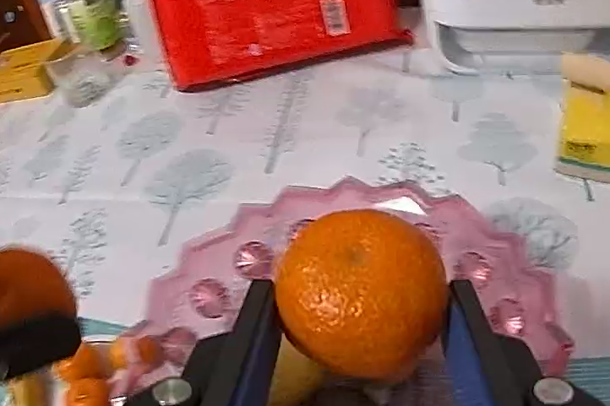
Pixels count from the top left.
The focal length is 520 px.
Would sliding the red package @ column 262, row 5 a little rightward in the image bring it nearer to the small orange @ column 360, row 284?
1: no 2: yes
2
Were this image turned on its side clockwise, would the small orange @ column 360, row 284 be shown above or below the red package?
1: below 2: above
1
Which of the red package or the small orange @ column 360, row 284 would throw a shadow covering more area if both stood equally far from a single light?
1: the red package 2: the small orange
1
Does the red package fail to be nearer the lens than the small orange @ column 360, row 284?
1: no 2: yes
2
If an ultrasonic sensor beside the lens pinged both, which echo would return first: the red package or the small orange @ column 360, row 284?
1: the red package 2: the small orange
2
